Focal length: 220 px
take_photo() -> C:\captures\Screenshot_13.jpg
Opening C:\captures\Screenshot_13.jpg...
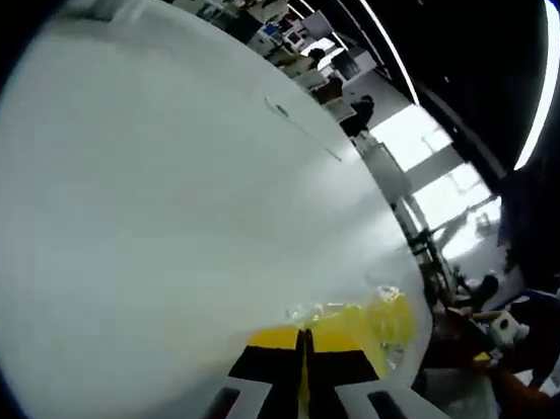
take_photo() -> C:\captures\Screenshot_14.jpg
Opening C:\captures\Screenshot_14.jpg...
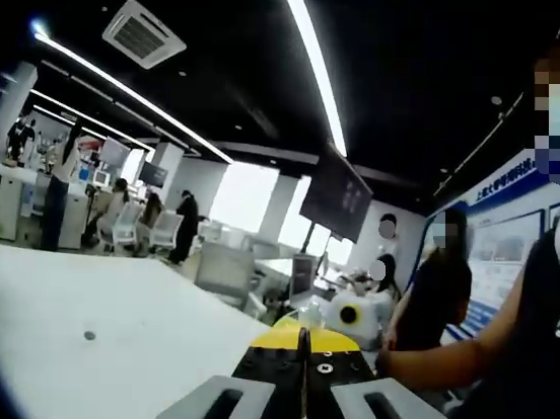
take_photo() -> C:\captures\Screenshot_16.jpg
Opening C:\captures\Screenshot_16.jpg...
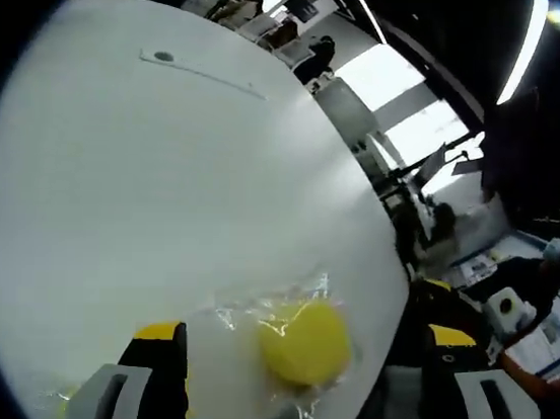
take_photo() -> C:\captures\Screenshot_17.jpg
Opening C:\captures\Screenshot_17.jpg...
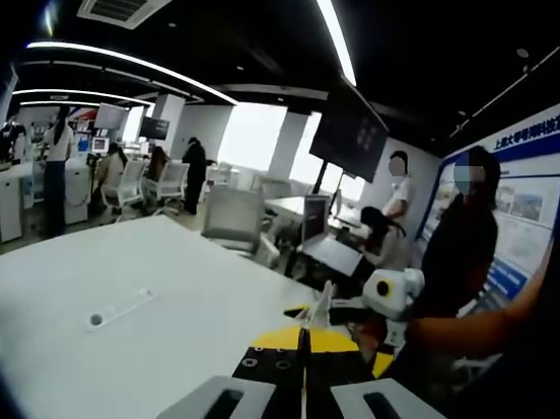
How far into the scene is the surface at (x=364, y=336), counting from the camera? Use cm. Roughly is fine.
Depth: 26 centimeters.
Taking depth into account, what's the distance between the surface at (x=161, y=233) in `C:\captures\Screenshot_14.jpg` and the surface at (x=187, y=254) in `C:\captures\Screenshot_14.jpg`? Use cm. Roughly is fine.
Looks like 71 centimeters.
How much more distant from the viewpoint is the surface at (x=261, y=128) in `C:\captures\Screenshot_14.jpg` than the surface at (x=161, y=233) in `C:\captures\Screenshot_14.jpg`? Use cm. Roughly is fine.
103 centimeters.
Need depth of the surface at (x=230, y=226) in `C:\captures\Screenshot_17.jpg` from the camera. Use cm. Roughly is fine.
It's about 154 centimeters away.
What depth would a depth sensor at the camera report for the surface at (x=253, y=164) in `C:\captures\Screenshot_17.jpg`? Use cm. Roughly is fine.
The surface at (x=253, y=164) in `C:\captures\Screenshot_17.jpg` sits about 483 centimeters away.
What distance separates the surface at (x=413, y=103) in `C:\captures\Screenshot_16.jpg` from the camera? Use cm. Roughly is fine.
Around 333 centimeters.
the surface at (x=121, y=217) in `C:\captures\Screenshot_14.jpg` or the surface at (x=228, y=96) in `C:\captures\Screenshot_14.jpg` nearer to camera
I'd say the surface at (x=121, y=217) in `C:\captures\Screenshot_14.jpg`.
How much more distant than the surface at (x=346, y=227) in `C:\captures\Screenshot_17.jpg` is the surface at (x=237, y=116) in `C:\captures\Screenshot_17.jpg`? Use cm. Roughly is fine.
Estimated 316 centimeters.
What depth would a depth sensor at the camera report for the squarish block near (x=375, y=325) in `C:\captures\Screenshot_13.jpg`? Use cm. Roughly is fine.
That's 22 centimeters.
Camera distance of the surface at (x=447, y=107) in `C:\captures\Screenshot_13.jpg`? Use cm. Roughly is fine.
It's 282 centimeters away.
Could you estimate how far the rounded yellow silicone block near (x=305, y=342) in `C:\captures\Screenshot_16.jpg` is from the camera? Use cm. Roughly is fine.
The rounded yellow silicone block near (x=305, y=342) in `C:\captures\Screenshot_16.jpg` sits about 14 centimeters away.
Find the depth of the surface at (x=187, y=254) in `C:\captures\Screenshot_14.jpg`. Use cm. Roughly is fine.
It's 319 centimeters away.
